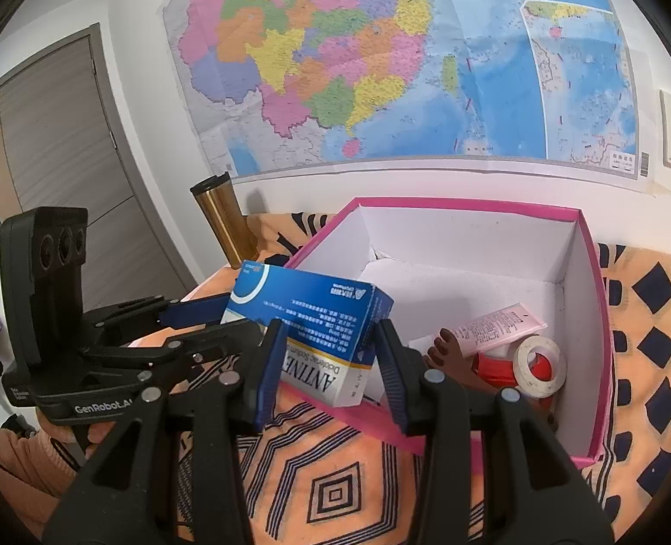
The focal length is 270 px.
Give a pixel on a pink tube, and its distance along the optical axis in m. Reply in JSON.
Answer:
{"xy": [499, 330], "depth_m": 0.218}

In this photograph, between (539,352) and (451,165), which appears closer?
(539,352)

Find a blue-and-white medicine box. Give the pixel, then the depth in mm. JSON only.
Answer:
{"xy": [309, 308], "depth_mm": 133}

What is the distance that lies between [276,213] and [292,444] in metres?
0.492

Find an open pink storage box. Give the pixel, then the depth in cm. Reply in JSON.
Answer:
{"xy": [465, 203], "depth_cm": 26.8}

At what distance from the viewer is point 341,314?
0.122 m

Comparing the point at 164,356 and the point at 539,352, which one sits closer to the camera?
the point at 164,356

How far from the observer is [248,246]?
534 millimetres

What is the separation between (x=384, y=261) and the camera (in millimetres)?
393

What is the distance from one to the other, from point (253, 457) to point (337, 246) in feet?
0.874

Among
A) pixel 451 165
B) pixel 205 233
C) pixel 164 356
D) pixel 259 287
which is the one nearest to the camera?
pixel 164 356

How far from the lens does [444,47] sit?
0.198 metres

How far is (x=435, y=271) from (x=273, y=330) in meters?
0.287

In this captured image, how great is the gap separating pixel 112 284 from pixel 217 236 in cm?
107.5

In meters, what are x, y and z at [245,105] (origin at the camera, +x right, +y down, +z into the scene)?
(-0.178, -0.331, 0.435)

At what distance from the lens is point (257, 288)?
162mm

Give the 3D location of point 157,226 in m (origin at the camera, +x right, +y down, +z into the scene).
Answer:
(-0.951, -0.236, 1.183)

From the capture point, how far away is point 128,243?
107.8cm

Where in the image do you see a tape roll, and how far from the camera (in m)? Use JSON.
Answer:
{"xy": [538, 367], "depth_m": 0.180}

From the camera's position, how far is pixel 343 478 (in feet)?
0.586

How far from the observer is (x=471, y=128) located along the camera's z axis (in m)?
0.248
